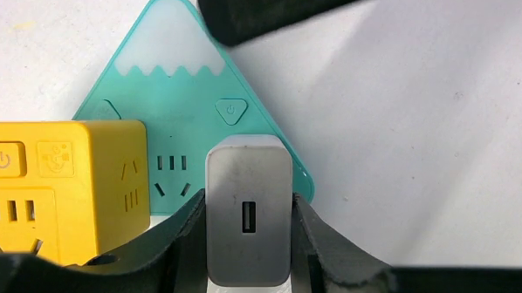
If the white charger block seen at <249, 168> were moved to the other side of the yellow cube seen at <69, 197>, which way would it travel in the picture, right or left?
Left.
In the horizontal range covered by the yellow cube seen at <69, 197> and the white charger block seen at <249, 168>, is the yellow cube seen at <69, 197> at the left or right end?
Left.
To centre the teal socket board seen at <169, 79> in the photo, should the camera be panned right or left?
Left.
